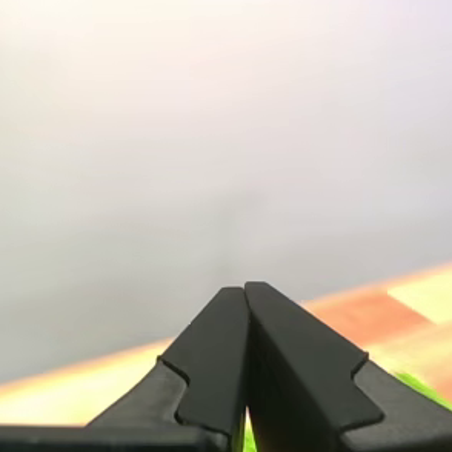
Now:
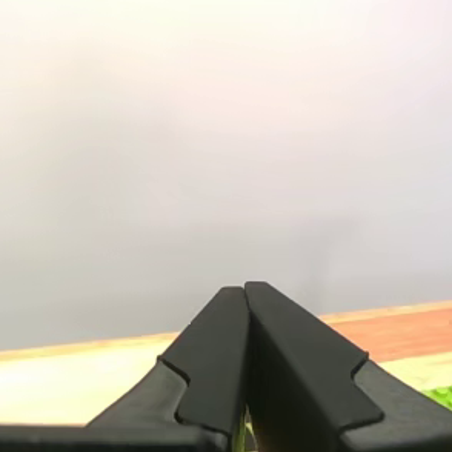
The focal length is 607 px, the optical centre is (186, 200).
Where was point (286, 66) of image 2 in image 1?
[179, 54]
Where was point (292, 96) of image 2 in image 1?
[187, 83]
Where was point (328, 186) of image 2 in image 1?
[228, 168]
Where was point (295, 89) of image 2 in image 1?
[190, 76]
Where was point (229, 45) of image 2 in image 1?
[120, 37]
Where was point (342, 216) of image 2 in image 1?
[243, 194]
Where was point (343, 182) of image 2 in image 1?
[242, 162]
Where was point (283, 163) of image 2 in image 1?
[183, 150]
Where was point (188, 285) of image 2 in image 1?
[98, 278]
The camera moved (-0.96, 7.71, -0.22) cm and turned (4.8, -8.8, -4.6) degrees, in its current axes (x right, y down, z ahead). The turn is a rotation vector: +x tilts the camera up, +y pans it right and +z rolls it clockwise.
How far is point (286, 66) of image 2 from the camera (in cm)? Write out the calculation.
Same point in image 1: (179, 54)
Lens distortion: small
Corrected for the turn = (179, 54) rotated by (-4.8, 8.8, 4.6) degrees = (282, 109)
Parallax in y = 109 - 66 = 43 px
Pixels from centre = 109 - 200 = -91 px
Depth = (focal length × move down - pixels from centre × move ahead) / parallax = (607 × 7.71 - (-91) × (-0.22)) / 43 = (4679.97 - 20.02) / 43 = 4659.95 / 43 = 108.4 cm
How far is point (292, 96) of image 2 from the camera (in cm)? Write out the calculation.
Same point in image 1: (187, 83)
Lens distortion: small
Corrected for the turn = (187, 83) rotated by (-4.8, 8.8, 4.6) degrees = (288, 138)
Parallax in y = 138 - 96 = 42 px
Pixels from centre = 138 - 200 = -62 px
Depth = (focal length × move down - pixels from centre × move ahead) / parallax = (607 × 7.71 - (-62) × (-0.22)) / 42 = (4679.97 - 13.64) / 42 = 4666.33 / 42 = 111.1 cm
